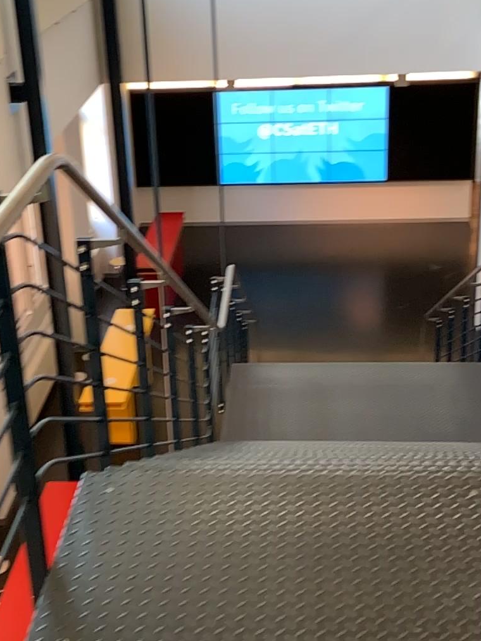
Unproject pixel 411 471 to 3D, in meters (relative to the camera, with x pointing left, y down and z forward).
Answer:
(-0.49, 0.43, 2.93)

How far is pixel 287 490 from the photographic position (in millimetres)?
2795

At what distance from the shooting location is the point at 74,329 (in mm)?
3246

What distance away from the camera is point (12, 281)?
8.06 ft

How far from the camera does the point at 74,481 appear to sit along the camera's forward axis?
118 inches

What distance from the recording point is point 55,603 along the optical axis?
240 centimetres

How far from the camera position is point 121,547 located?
257 cm

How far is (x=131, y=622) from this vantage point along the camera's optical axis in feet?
7.63

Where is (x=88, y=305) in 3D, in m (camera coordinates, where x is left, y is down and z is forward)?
(0.51, -0.05, 3.37)

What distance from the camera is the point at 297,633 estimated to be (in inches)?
90.2

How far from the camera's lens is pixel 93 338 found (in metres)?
3.44
